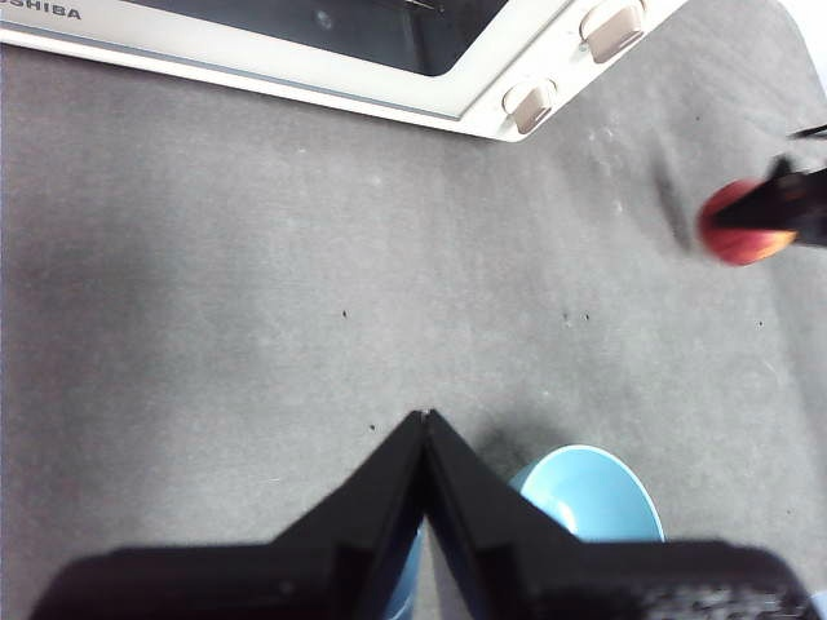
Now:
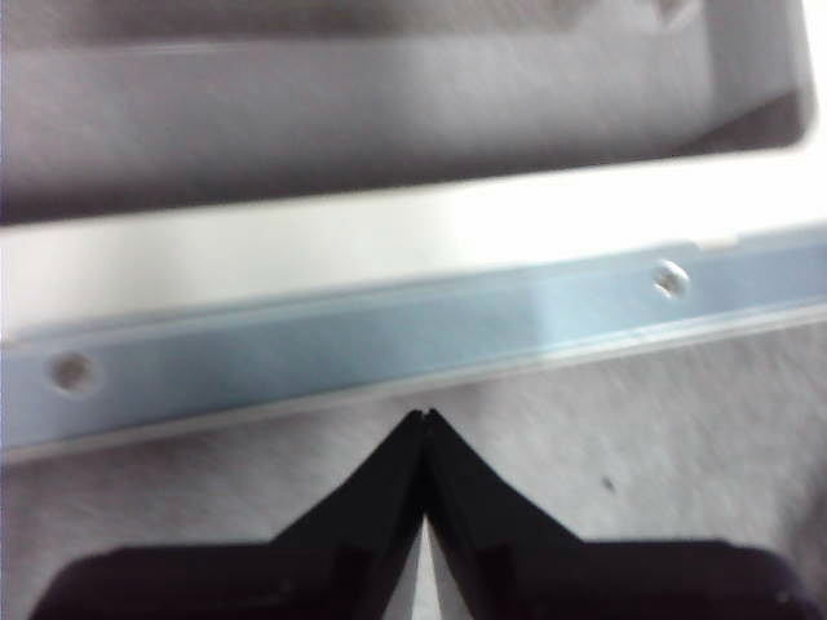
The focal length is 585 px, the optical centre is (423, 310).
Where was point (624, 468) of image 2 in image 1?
[382, 418]
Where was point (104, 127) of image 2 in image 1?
[136, 228]
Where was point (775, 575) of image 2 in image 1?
on the gripper
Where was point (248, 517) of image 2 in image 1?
[187, 419]
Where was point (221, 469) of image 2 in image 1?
[175, 393]
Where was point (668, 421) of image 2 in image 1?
[404, 398]
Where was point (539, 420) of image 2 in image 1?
[340, 389]
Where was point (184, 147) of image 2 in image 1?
[173, 242]
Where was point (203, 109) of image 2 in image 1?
[184, 227]
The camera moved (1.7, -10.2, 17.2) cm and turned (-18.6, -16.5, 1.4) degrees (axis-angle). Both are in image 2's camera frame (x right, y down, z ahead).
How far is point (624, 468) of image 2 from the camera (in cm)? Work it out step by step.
Same point in image 1: (382, 418)
Lens distortion: small
With the camera's turn undone = (382, 418) rotated by (18.6, 16.5, -1.4) degrees = (554, 224)
Parallax in y = 224 - 468 = -244 px
Pixels from centre = 224 - 310 = -86 px
Depth = (focal length * move down - pixels from centre * move ahead) / parallax = (585 * (-10.2) - (-86) * 17.2) / (-244) = (-5967 - (-1479.2)) / (-244) = -4487.8 / (-244) = 18.4 cm
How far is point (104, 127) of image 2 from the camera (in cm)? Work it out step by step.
Same point in image 1: (136, 228)
Lens distortion: small
With the camera's turn undone = (136, 228) rotated by (18.6, 16.5, -1.4) degrees = (303, 41)
Parallax in x = 303 - 104 = 199 px
Pixels from centre = 303 - 423 = -120 px
Depth = (focal length * move right - pixels from centre * move ahead) / parallax = (585 * 1.7 - (-120) * 17.2) / 199 = (994.5 - (-2064)) / 199 = 3058.5 / 199 = 15.4 cm
